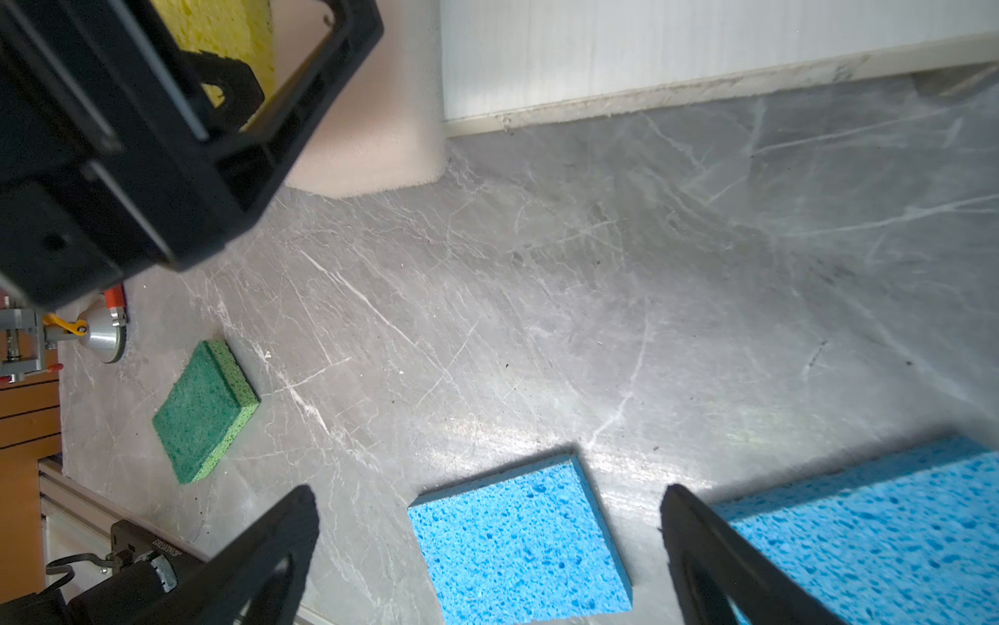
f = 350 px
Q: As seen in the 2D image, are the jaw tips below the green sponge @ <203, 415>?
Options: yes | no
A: yes
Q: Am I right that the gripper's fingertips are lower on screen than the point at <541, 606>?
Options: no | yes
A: no
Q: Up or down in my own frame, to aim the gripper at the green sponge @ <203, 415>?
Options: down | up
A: down
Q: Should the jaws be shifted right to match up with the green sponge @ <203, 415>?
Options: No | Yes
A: No
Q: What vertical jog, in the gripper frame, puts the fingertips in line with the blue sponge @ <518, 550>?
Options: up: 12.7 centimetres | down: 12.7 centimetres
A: down: 12.7 centimetres
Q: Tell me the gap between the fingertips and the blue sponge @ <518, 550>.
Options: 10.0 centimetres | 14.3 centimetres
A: 14.3 centimetres
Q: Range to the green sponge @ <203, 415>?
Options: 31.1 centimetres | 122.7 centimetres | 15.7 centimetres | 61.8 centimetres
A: 31.1 centimetres
